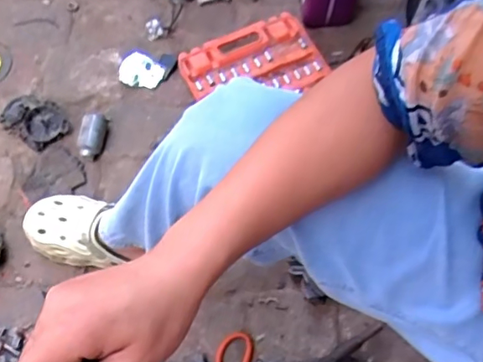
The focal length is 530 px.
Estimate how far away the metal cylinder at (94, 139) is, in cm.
92.9
